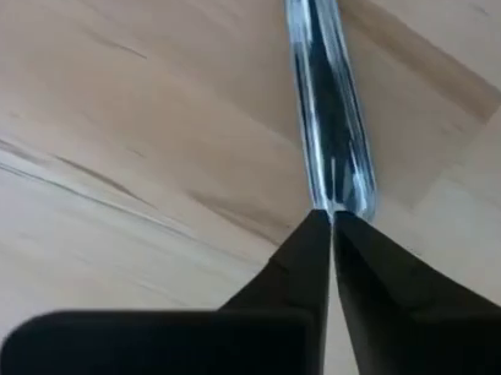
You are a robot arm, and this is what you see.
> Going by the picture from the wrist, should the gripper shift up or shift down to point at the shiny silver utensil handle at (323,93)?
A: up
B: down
A
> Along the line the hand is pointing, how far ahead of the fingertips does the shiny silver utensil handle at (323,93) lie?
17 millimetres
